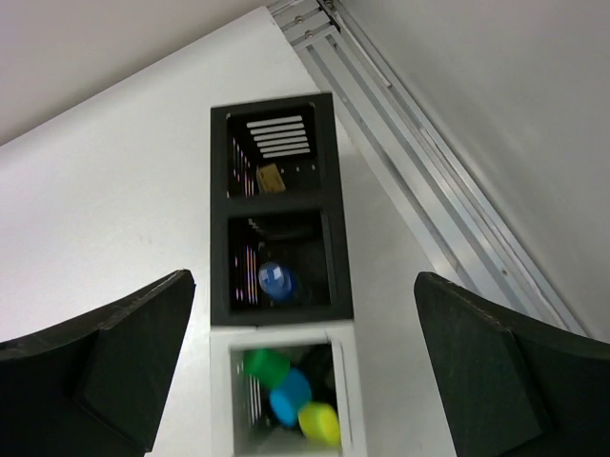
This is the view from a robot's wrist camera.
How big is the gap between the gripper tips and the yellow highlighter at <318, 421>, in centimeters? Roughly 16.2 cm.
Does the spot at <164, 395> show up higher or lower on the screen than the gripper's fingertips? Lower.
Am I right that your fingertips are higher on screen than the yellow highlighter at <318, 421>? Yes.
